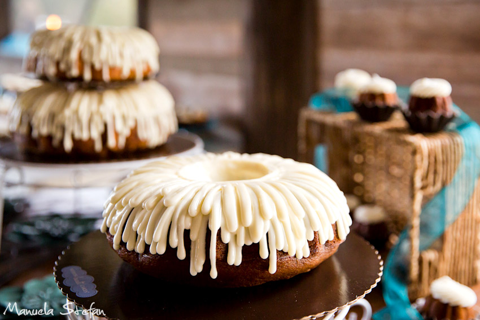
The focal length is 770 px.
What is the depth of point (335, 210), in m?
0.815
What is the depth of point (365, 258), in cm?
84.4
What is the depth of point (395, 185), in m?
1.339
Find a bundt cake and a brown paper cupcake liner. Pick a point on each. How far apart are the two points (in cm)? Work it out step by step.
Bundt cake: pixel (226, 218), depth ≈ 76.1 cm
Brown paper cupcake liner: pixel (428, 121), depth ≈ 111.0 cm
Offset across the image ≈ 30.7 cm
Depth offset = 111.0 - 76.1 = 34.9 cm
Distance = √(offset across the image² + depth offset²) = √(30.7² + 34.9²) = 46.5 cm
